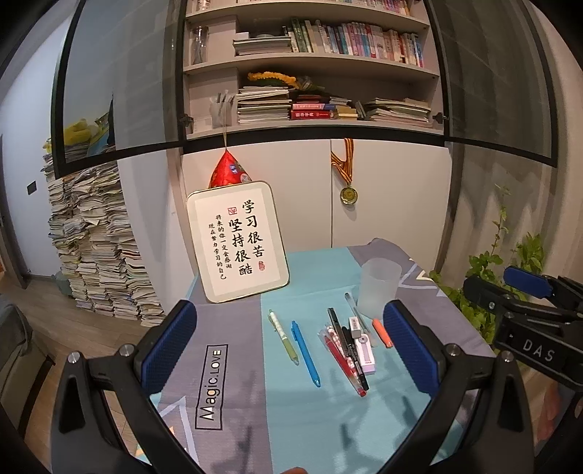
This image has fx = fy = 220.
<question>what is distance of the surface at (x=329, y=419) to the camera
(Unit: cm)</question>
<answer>21.6</answer>
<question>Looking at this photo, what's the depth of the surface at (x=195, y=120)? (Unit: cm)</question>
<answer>69.7</answer>
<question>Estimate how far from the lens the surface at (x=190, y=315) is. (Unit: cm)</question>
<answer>9.8</answer>
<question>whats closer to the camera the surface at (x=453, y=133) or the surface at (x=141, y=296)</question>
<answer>surface at (x=453, y=133)</answer>
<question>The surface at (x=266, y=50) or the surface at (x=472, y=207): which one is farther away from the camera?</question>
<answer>surface at (x=472, y=207)</answer>
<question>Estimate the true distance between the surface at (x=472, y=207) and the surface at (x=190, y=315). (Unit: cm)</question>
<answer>106.2</answer>
